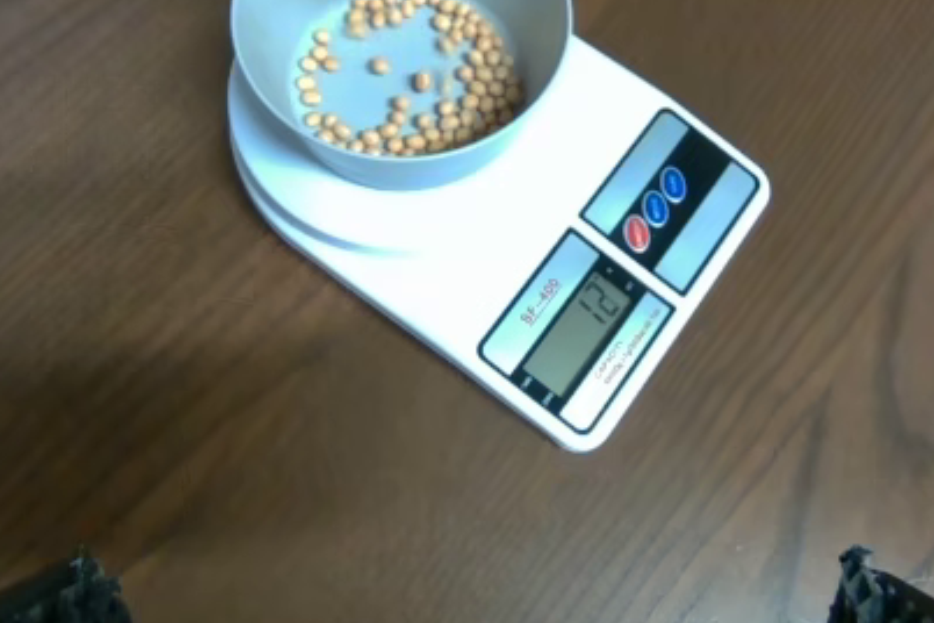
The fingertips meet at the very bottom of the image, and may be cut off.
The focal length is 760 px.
Query: sideways offset the small round blue button at 674,184 vs gripper
[A] right 8.4 cm [B] left 8.4 cm
Result: A
Query: Left/right offset of the scale at 540,266 with respect to the end effector?
[A] left 2.4 cm [B] right 2.4 cm
Result: B
Query: Along the gripper's axis, how far is the small round blue button at 674,184 ahead of the jaws?
[A] 11.8 cm [B] 25.1 cm
Result: B
